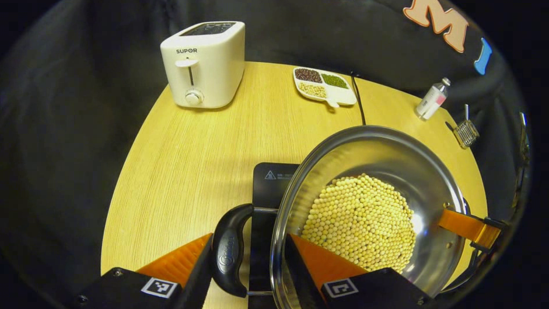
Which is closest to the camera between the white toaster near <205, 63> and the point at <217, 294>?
the point at <217, 294>
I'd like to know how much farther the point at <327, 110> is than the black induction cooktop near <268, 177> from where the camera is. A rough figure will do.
around 18 cm
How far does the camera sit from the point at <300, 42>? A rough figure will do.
around 44 cm
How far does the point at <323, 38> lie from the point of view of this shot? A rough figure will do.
around 41 cm
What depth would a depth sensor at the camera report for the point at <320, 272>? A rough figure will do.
around 8 cm
